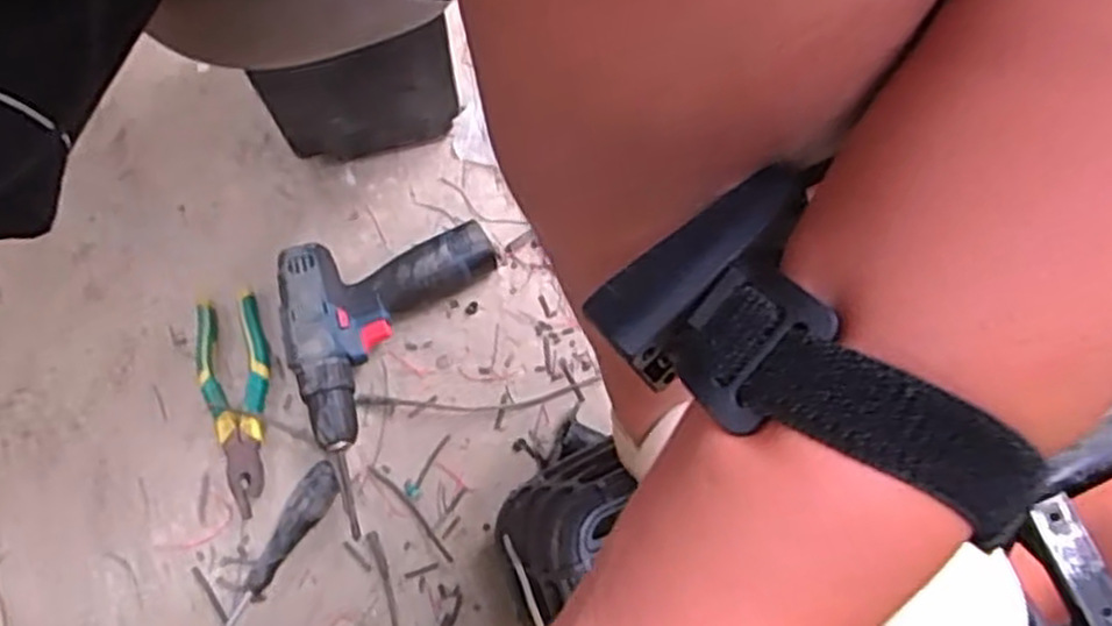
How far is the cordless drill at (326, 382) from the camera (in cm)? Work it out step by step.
Edge pixels: (495, 247), (351, 531)
Real size parallel to the image plane ≈ 27.3 cm
Size in the image = sqrt((495 - 351)^2 + (531 - 247)^2) = 318 px
Focal length ≈ 860 px
Depth = focal length * real size / size in the image = 860 * 27.3 / 318 = 73.8 cm
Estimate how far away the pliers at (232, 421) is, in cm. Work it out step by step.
Edge pixels: (245, 292), (244, 520)
Real size parallel to the image plane ≈ 19.5 cm
Size in the image = sqrt((245 - 244)^2 + (520 - 292)^2) = 228 px
Depth = focal length * real size / size in the image = 860 * 19.5 / 228 = 73.6 cm
